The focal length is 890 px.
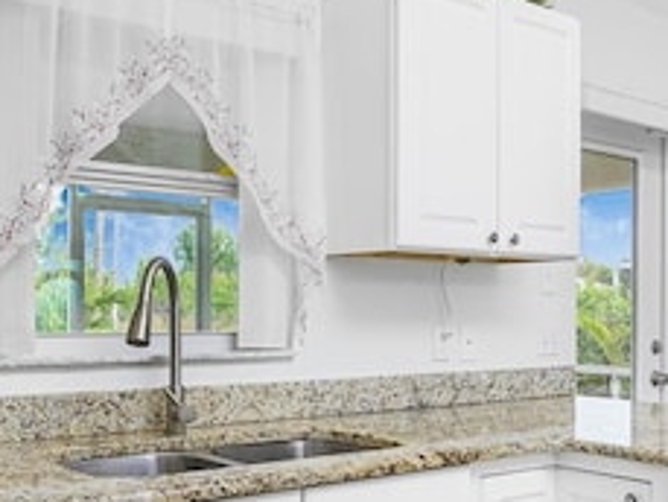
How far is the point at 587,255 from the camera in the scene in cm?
363

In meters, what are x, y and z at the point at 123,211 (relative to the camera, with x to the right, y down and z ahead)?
(-0.54, -0.09, 2.27)

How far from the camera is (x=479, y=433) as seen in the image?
214cm

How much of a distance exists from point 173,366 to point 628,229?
91.6 inches

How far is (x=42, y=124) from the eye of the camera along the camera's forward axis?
1.99m

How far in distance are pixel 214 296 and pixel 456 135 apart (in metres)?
0.80

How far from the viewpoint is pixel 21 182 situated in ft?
6.40

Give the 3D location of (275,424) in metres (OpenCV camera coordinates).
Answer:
(-0.16, 0.46, 2.33)

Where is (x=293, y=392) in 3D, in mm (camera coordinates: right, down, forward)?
(-115, 397, 2453)

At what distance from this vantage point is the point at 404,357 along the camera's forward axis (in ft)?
9.07

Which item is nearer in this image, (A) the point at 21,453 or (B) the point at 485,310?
(A) the point at 21,453

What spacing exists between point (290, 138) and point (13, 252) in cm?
83

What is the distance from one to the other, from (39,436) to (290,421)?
26.8 inches

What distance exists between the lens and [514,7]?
2.68 m

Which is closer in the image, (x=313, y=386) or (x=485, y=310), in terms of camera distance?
(x=313, y=386)

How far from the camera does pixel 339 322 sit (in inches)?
103

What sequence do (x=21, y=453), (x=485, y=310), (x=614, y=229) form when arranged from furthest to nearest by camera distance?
1. (x=614, y=229)
2. (x=485, y=310)
3. (x=21, y=453)

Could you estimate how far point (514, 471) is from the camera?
6.84 ft

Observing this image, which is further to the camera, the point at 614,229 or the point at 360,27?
the point at 614,229

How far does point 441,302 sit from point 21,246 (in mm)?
1402

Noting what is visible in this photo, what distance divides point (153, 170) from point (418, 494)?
1.06 metres

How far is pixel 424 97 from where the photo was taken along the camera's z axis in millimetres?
2457

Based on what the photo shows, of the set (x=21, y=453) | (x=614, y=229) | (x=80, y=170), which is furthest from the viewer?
(x=614, y=229)
